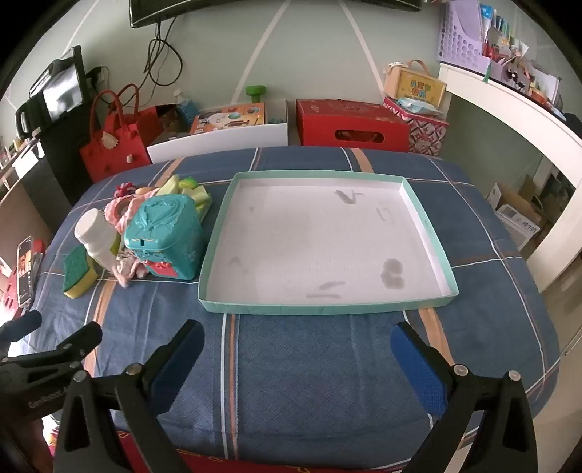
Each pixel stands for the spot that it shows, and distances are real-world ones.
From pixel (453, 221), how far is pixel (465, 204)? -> 0.089 m
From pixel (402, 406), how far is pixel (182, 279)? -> 0.296 m
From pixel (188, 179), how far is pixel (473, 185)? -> 0.646 m
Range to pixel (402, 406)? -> 0.166 m
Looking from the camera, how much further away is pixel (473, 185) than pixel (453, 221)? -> 0.085 m
